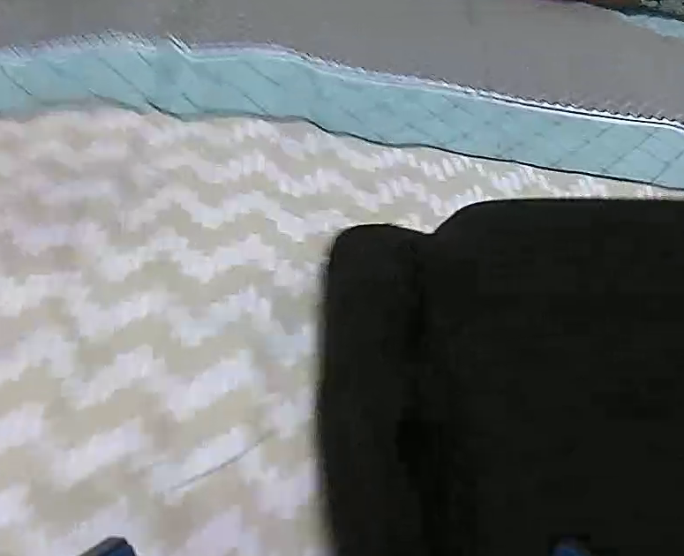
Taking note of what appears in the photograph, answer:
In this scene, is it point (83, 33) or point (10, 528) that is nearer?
point (10, 528)

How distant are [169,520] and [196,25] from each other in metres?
0.365

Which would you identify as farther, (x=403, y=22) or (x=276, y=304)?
(x=403, y=22)

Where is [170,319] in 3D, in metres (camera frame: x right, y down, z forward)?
(-0.069, 0.015, 0.259)

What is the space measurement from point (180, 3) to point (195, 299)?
30.6cm

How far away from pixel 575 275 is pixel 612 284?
0.014 metres

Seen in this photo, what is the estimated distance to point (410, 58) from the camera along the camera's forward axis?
0.455m

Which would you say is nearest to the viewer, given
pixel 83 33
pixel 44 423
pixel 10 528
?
pixel 10 528

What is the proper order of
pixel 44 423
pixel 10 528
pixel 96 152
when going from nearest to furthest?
pixel 10 528 < pixel 44 423 < pixel 96 152

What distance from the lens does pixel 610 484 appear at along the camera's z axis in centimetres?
17.0

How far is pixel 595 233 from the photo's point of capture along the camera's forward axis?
0.241 m

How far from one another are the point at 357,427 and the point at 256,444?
38 millimetres

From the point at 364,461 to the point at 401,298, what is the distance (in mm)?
76

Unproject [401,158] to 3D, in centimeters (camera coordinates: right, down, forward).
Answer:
(3.3, -6.8, 36.7)

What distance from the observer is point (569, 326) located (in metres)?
0.208

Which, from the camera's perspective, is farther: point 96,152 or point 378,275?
point 96,152

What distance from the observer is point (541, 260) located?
0.232m

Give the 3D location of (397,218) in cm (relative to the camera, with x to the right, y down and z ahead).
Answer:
(2.8, -3.0, 32.9)

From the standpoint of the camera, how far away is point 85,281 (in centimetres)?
26.3

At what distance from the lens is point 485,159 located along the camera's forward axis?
0.381 meters

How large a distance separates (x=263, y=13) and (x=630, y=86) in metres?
0.293

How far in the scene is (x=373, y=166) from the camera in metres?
0.357

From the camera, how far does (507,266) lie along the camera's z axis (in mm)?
232
